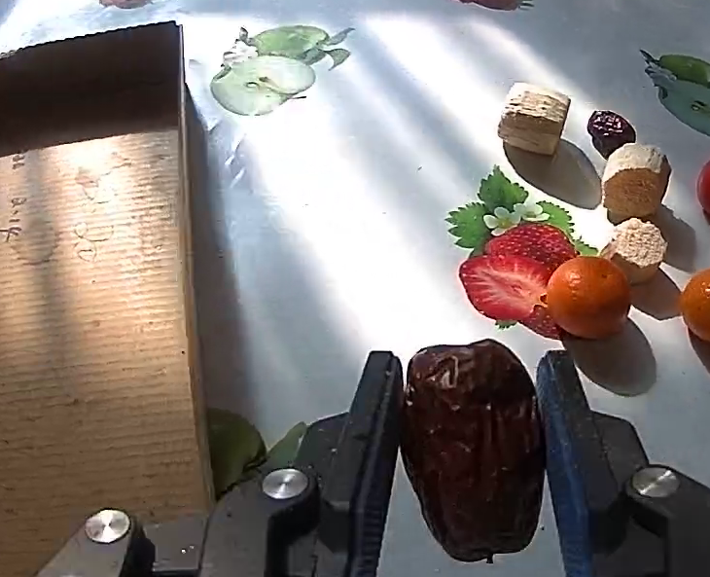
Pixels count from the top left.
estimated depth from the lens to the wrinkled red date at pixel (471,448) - 10.7 cm
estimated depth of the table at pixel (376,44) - 34.2 cm
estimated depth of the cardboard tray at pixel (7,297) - 23.5 cm
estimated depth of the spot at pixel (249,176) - 28.0 cm
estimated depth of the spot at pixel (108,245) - 25.2 cm
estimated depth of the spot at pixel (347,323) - 23.3 cm
